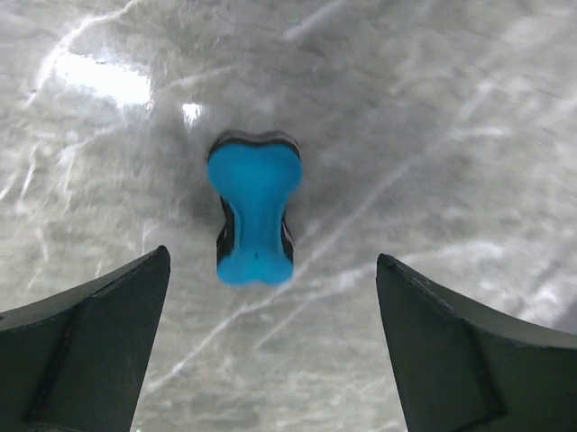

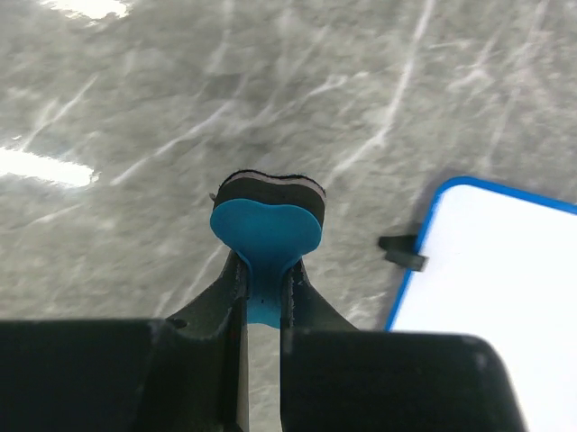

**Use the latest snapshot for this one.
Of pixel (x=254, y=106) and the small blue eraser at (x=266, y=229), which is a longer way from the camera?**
pixel (x=254, y=106)

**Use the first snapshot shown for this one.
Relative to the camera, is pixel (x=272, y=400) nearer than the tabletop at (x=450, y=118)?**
No.

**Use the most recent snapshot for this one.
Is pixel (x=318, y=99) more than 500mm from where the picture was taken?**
No.

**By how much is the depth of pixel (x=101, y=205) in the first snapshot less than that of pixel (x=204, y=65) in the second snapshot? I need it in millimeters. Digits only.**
28

